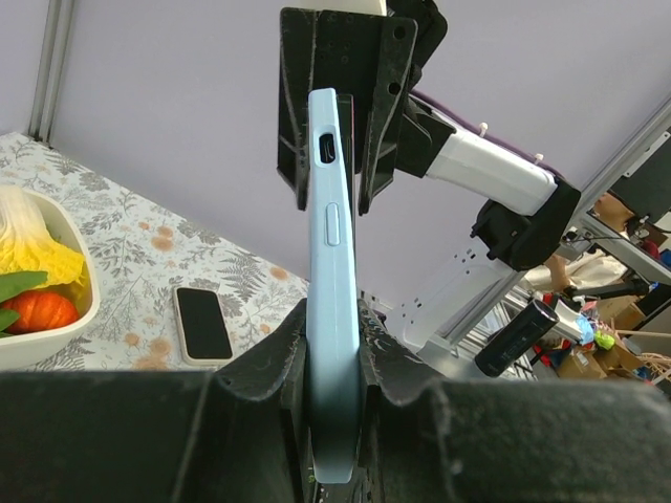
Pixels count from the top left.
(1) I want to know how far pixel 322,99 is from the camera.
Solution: It's roughly 152 mm from the lens.
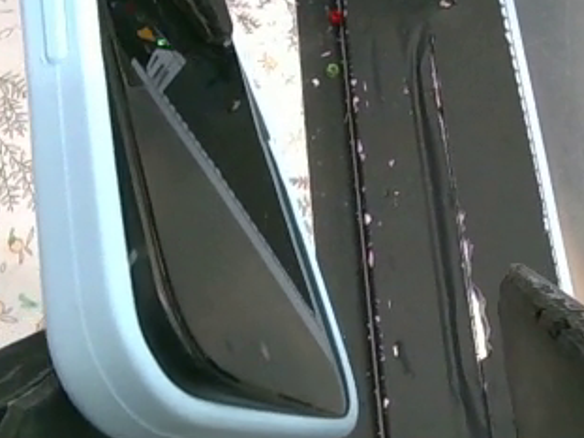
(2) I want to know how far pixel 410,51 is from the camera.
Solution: It's roughly 509 mm from the lens.
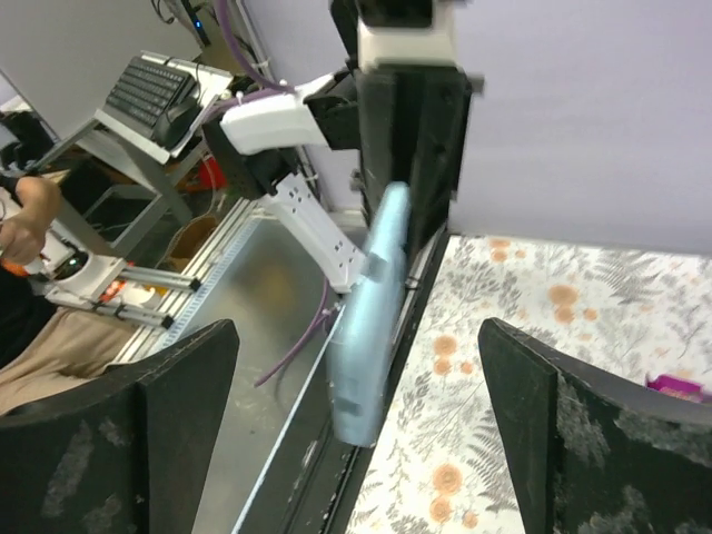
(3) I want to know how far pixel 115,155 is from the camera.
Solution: It's roughly 2371 mm from the lens.
